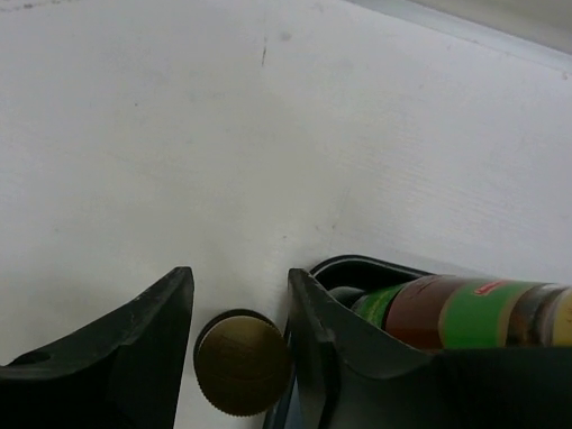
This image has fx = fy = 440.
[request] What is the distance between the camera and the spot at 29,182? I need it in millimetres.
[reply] 277
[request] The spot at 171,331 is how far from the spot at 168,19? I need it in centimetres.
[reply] 27.2
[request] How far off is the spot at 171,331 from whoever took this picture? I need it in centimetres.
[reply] 11.8
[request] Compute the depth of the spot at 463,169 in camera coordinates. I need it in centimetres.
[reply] 31.9
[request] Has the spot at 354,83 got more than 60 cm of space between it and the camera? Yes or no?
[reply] no
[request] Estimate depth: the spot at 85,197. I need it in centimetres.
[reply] 27.9
